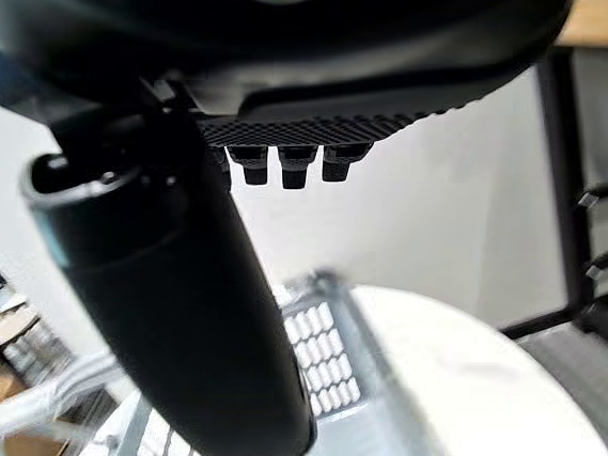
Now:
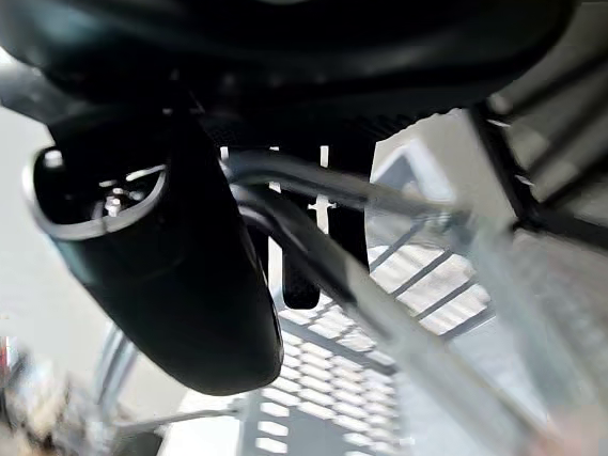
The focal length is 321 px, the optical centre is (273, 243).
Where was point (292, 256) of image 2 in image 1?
moved
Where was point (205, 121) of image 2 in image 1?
on the gripper
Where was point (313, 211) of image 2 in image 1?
moved
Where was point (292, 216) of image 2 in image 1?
moved
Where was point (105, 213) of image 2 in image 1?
moved
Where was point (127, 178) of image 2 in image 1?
moved
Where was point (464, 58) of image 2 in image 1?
on the gripper
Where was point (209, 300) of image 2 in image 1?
on the gripper
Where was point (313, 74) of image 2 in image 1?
on the gripper
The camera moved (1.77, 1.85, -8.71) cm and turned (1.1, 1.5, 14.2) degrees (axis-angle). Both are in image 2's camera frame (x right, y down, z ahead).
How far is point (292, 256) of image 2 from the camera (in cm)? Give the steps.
Match in image 1: it moved, so can't triangulate
Estimated depth: about 9.2 cm
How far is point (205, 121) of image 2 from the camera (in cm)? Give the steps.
Match in image 1: it moves with the camera, so can't triangulate
Estimated depth: about 6.3 cm
